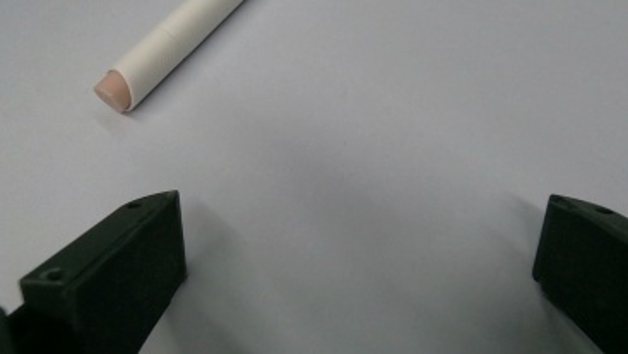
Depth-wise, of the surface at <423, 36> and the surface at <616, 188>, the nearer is the surface at <616, 188>.
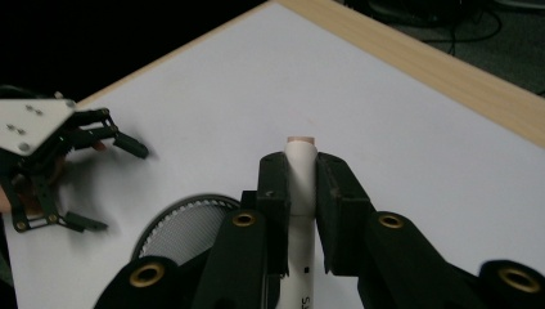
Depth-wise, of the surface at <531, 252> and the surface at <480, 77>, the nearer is the surface at <531, 252>.
